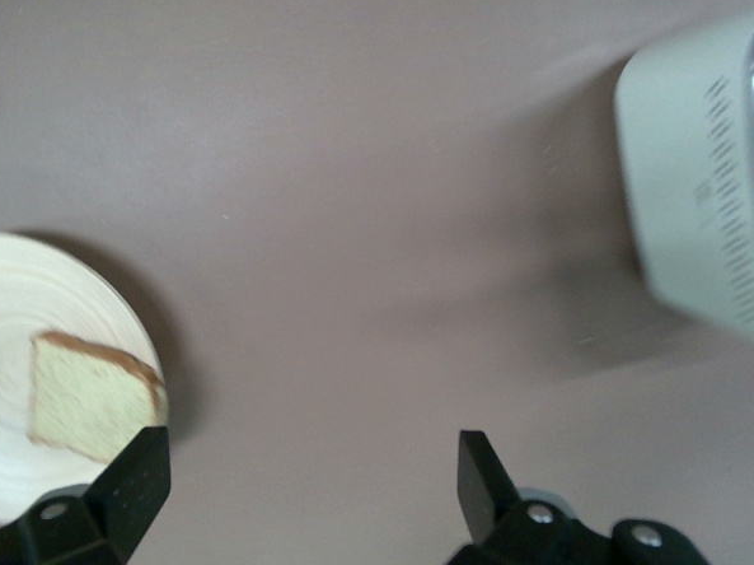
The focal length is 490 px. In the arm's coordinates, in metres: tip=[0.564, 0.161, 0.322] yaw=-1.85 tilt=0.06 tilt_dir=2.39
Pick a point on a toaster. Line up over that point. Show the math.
Toaster: at (697, 196)
Spot straight below the gripper: (344, 266)
Gap right in the picture ≈ 0.264 m
Gap up in the picture ≈ 0.070 m
Picture right, in the arm's axes = (cos(yaw), sin(yaw)) = (cos(-1.85), sin(-1.85)) = (-0.276, -0.961)
Picture up, in the arm's axes = (-sin(yaw), cos(yaw)) = (0.961, -0.276)
Move = gap right × picture right + gap up × picture up = 0.264 × (-0.276, -0.961) + 0.070 × (0.961, -0.276) = (-0.006, -0.273) m
Goal = tip + move = (0.564, 0.161) + (-0.006, -0.273) = (0.558, -0.112) m
Distance to move = √((-0.006)² + (-0.273)²) = 0.273 m
Lined up before moving (within 0.02 m)? 0.273 ≥ 0.02, so no
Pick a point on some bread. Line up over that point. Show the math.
Bread: at (94, 392)
Spot straight below the gripper: (344, 266)
Gap right in the picture ≈ -0.243 m
Gap up in the picture ≈ -0.115 m
Picture right, in the arm's axes = (cos(yaw), sin(yaw)) = (cos(-1.85), sin(-1.85)) = (-0.276, -0.961)
Picture up, in the arm's axes = (-sin(yaw), cos(yaw)) = (0.961, -0.276)
Move = gap right × picture right + gap up × picture up = -0.243 × (-0.276, -0.961) + (-0.115) × (0.961, -0.276) = (-0.043, 0.265) m
Goal = tip + move = (0.564, 0.161) + (-0.043, 0.265) = (0.521, 0.426) m
Distance to move = √((-0.043)² + 0.265²) = 0.268 m
Lined up before moving (within 0.02 m)? 0.268 ≥ 0.02, so no
